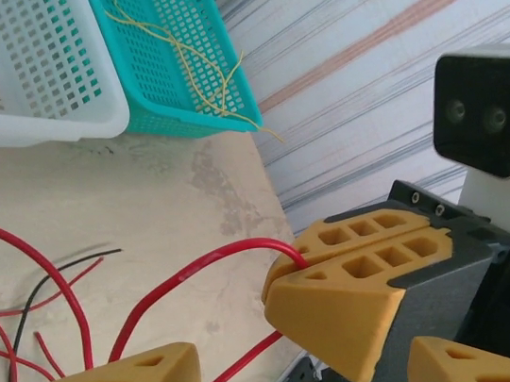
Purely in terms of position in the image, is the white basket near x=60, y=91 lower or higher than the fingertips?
higher

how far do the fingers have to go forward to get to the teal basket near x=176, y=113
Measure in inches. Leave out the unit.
13.5

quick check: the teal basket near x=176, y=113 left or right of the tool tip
left

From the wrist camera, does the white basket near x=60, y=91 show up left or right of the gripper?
left

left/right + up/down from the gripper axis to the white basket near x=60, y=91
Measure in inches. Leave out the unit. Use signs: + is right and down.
[-9.1, -1.2]

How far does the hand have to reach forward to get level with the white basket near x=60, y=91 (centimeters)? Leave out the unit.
29.8

